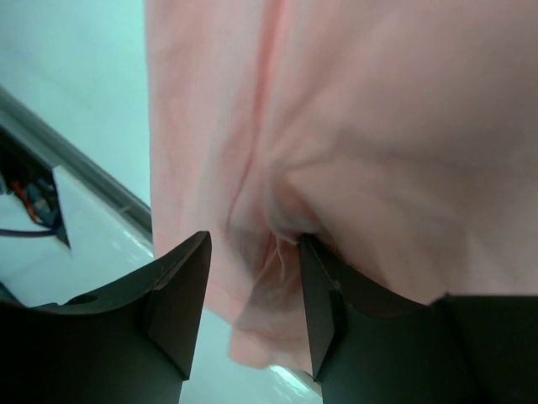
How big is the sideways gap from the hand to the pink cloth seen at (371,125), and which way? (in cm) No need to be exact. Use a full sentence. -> The lateral shift required before the jaws line up with the pink cloth is 4 centimeters right.
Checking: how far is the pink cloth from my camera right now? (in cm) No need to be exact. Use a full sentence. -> The estimated depth of the pink cloth from the camera is 10 centimeters.
